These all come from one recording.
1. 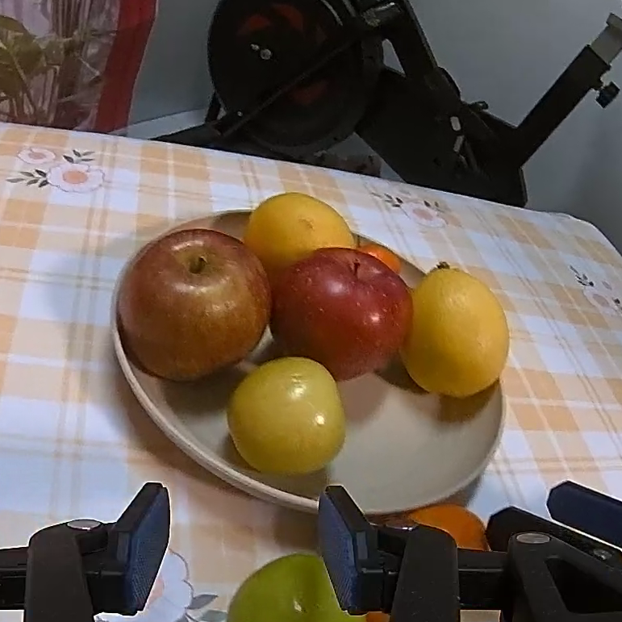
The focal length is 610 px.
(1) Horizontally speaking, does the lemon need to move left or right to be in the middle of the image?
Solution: Left
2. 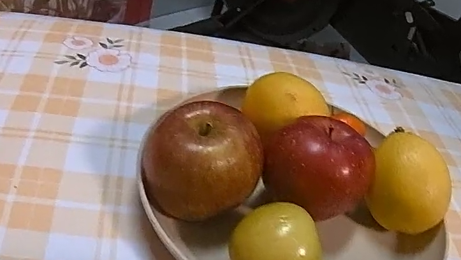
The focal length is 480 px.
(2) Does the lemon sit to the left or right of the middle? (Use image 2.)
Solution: Right
